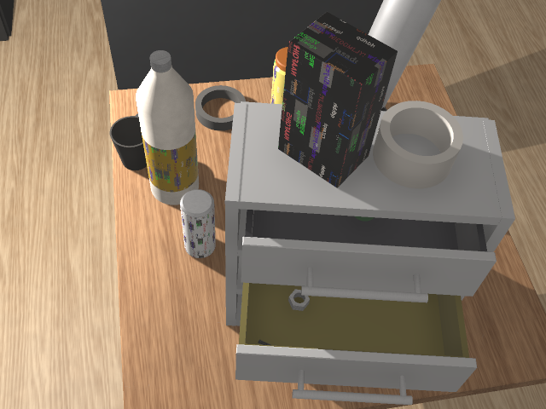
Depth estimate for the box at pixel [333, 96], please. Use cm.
67 cm

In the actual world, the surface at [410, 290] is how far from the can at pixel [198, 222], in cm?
36 cm

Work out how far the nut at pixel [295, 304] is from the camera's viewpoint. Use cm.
91 cm

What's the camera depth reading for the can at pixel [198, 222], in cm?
102 cm

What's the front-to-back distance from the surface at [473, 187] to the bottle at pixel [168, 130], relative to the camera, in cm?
22 cm

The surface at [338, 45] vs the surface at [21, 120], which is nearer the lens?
the surface at [338, 45]

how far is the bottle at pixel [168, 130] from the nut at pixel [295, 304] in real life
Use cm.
33 cm

